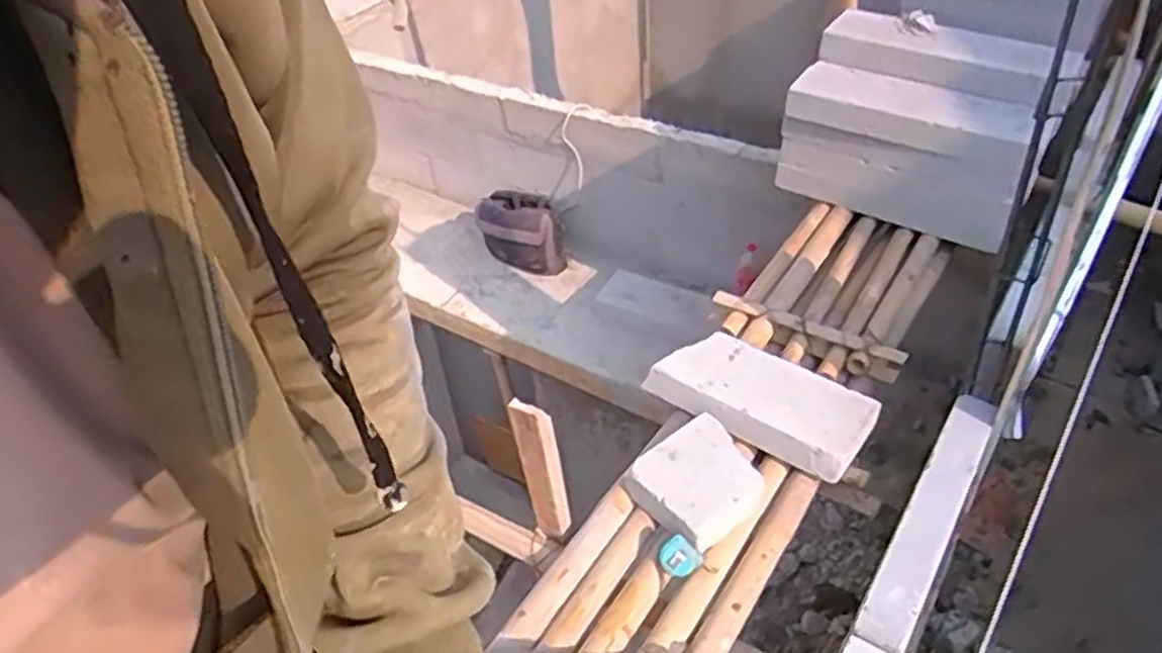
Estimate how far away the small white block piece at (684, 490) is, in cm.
150.2
